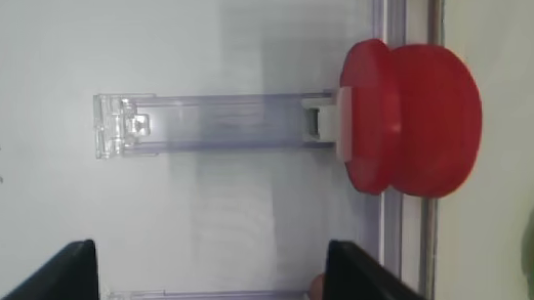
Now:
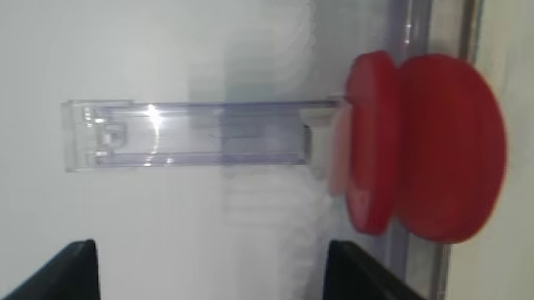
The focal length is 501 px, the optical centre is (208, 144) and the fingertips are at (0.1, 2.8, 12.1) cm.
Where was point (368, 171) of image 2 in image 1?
[369, 142]
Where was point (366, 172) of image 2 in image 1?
[367, 143]
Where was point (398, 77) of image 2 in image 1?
[392, 59]
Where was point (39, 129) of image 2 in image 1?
[71, 120]
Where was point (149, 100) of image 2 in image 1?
[168, 94]
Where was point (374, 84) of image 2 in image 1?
[373, 64]
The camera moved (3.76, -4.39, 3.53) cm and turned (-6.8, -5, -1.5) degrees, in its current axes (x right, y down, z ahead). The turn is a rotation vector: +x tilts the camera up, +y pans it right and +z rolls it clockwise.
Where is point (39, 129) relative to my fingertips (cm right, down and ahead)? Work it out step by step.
In image 1: (71, 120)
Lens distortion: small
Corrected for the turn = (71, 120) rotated by (6.8, 5, 1.5) degrees = (117, 58)
Shift in x = 117 - 39 = 78 px
Pixels from centre = 117 - 208 = -91 px
Depth = (focal length * move right - pixels from centre * move ahead) / shift = (501 * 3.76 - (-91) * 3.53) / 78 = (1883.76 - (-321.23)) / 78 = 2204.99 / 78 = 28.3 cm
Right of the camera = (x - centre x) * depth / focal length = (39 - 208) * 28.3 / 501 = -9.5 cm
Down from the camera = (y - centre y) * depth / focal length = (129 - 144) * 28.3 / 501 = -0.8 cm
From the fingertips = (right, down, depth) - fingertips = (-9.5, -0.8, 28.3) - (0.1, 2.8, 12.1) = (-9.6, -3.6, 16.2) cm
Would the fingertips close on that exact spot? no
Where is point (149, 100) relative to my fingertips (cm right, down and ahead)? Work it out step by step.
In image 1: (168, 94)
Lens distortion: small
Corrected for the turn = (168, 94) rotated by (6.8, 5, 1.5) degrees = (214, 33)
Shift in y = 33 - 100 = -67 px
Pixels from centre = 33 - 144 = -111 px
Depth = (focal length * move down - pixels from centre * move ahead) / shift = (501 * (-4.39) - (-111) * 3.53) / (-67) = (-2199.39 - (-391.83)) / (-67) = -1807.56 / (-67) = 27.0 cm
Right of the camera = (x - centre x) * depth / focal length = (149 - 208) * 27.0 / 501 = -3.2 cm
Down from the camera = (y - centre y) * depth / focal length = (100 - 144) * 27.0 / 501 = -2.4 cm
From the fingertips = (right, down, depth) - fingertips = (-3.2, -2.4, 27.0) - (0.1, 2.8, 12.1) = (-3.3, -5.2, 14.9) cm
Would the fingertips close on that exact spot? no
